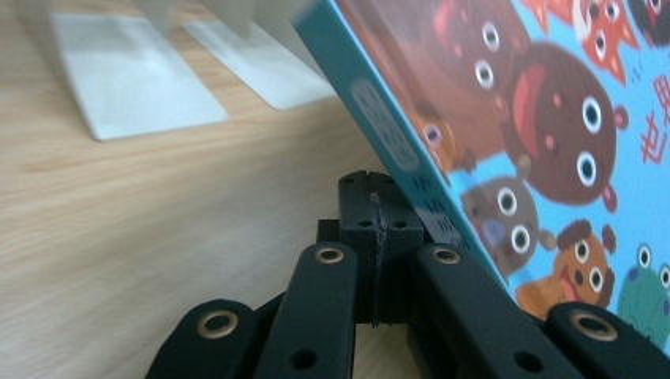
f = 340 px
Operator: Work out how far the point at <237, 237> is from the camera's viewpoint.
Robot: The depth of the point at <237, 237> is 180 mm.
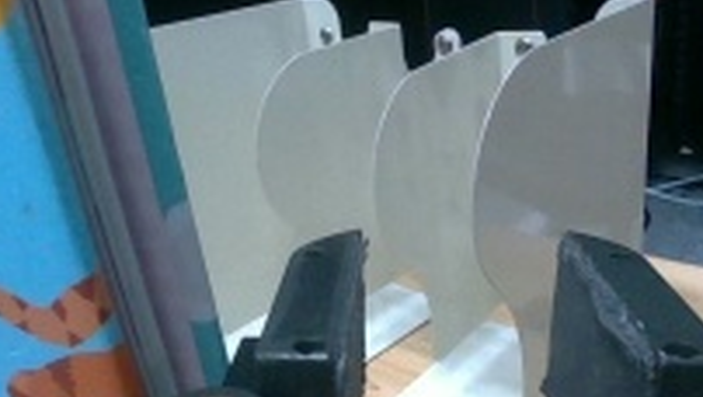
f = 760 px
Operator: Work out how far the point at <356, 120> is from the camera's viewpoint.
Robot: The depth of the point at <356, 120> is 373 mm.
